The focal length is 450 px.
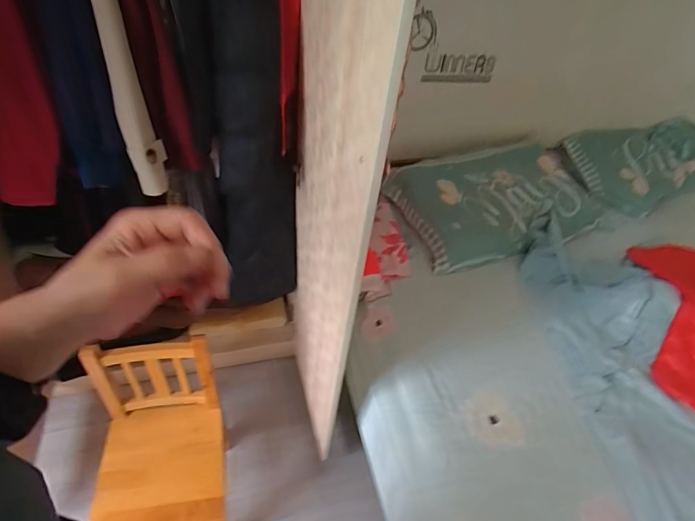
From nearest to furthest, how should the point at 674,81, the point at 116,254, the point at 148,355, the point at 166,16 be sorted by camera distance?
1. the point at 116,254
2. the point at 166,16
3. the point at 148,355
4. the point at 674,81

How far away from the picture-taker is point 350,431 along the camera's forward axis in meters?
1.39

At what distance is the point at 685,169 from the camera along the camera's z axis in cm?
158.5

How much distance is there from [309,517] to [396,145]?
1.22 metres

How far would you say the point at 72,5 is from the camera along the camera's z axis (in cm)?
71.1

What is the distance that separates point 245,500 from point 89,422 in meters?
0.52

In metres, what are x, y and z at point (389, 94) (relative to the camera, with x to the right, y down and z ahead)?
(0.042, -0.172, 0.467)

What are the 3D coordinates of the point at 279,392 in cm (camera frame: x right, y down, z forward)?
(-21.1, 41.1, 139.0)

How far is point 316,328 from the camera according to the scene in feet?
3.28

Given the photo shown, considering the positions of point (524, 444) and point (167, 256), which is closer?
point (167, 256)

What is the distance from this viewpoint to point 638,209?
1.49m

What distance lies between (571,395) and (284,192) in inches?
32.01

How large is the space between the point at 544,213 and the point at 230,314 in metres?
0.99

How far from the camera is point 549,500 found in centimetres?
91.7

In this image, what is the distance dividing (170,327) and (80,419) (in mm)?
364

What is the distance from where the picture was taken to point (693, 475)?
3.178 ft

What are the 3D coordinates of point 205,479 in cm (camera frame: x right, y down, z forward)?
(-32.3, 49.5, 100.7)

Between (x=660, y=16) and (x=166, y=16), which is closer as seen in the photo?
(x=166, y=16)

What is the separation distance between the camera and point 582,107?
5.546 feet

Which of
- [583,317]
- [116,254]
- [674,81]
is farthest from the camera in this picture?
[674,81]

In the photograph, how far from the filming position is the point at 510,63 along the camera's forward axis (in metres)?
1.43

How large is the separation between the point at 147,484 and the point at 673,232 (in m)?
1.87

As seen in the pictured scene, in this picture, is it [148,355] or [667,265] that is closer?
[148,355]
